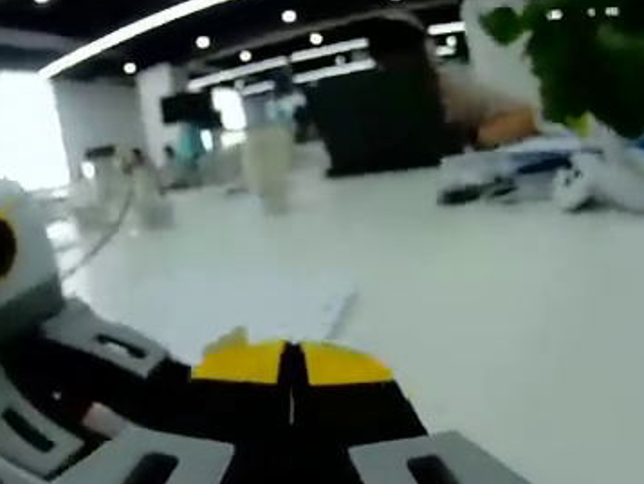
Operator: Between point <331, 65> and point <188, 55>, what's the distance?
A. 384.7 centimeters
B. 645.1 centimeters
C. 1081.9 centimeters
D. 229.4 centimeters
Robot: D. 229.4 centimeters
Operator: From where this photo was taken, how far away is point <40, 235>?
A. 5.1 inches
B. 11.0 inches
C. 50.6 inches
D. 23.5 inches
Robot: A. 5.1 inches
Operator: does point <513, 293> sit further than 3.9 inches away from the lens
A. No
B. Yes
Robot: B. Yes
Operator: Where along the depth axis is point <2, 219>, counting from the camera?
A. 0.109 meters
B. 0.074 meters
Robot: A. 0.109 meters
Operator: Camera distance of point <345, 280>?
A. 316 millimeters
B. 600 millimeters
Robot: A. 316 millimeters
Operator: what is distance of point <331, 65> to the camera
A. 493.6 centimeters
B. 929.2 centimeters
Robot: A. 493.6 centimeters
